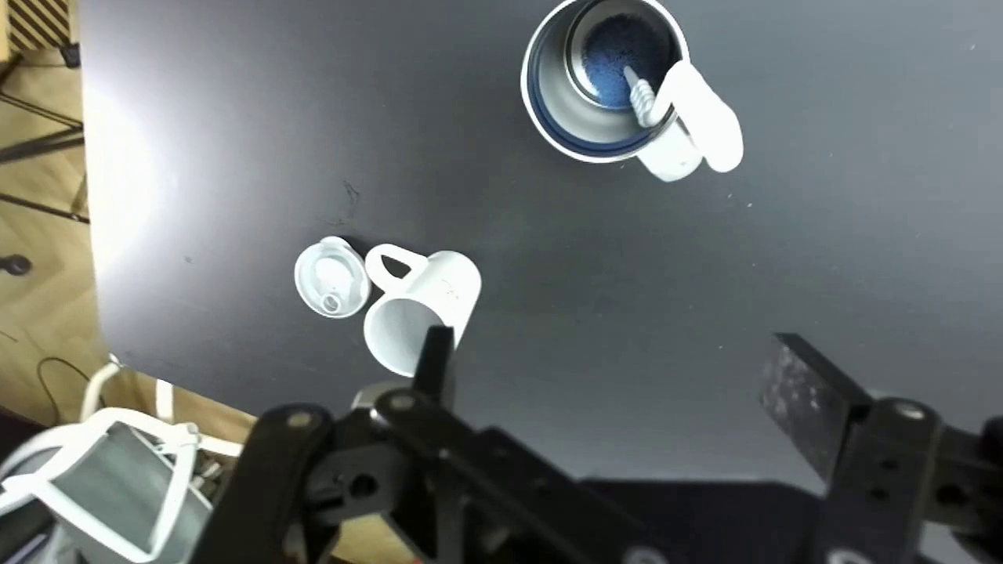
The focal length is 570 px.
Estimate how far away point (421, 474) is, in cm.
10.3
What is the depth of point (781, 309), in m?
0.560
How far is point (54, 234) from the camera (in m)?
1.774
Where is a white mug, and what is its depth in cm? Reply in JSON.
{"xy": [429, 298], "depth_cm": 50.2}
